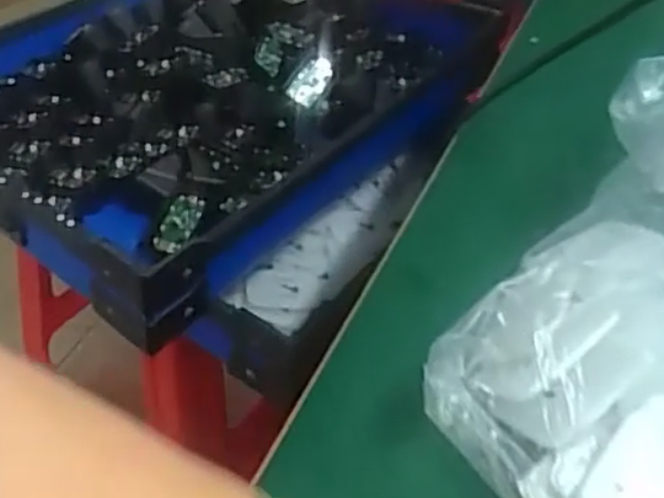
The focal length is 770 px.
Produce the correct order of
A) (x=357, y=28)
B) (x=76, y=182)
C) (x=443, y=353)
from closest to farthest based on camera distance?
(x=443, y=353), (x=76, y=182), (x=357, y=28)

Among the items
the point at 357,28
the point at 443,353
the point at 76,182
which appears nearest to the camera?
the point at 443,353

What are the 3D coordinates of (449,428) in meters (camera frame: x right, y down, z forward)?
(0.048, 0.077, 0.381)

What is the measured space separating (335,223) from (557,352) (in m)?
0.456

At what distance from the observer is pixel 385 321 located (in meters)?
0.431

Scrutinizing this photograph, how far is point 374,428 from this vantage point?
1.300ft

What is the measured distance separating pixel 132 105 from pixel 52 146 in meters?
0.115

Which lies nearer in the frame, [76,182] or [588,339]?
[588,339]

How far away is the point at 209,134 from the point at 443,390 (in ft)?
1.610

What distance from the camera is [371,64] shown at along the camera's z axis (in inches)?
35.72

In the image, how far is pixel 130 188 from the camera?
0.703 m

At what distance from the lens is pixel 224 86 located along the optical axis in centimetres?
83.5

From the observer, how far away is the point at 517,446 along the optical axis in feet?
1.211

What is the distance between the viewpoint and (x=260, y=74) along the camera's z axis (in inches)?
33.75

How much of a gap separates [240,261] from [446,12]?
448 millimetres

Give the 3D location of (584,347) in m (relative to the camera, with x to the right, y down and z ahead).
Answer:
(0.108, 0.039, 0.385)

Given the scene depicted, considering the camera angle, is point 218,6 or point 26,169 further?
point 218,6

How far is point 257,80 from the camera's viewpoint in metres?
0.850

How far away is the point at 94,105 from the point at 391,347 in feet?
1.722

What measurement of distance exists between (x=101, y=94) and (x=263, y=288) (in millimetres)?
292

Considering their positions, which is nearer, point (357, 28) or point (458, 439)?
point (458, 439)

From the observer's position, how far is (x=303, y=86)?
0.838m

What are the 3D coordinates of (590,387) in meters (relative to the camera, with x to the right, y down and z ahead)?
(0.106, 0.055, 0.376)
